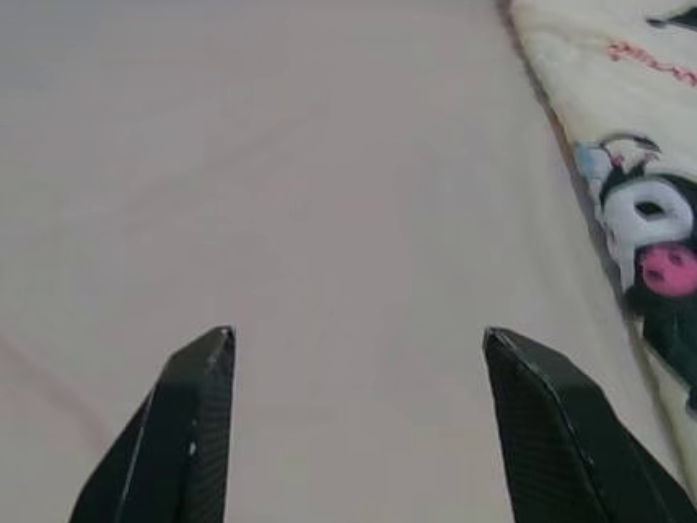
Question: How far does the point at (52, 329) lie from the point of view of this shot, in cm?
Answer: 45.5 centimetres

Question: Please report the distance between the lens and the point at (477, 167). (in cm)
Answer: 63.3 centimetres

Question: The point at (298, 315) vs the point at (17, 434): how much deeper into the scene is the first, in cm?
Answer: 9.0 centimetres

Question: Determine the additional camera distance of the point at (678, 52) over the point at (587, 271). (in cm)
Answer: 17.4 centimetres

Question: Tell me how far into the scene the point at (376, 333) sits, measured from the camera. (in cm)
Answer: 48.6 centimetres

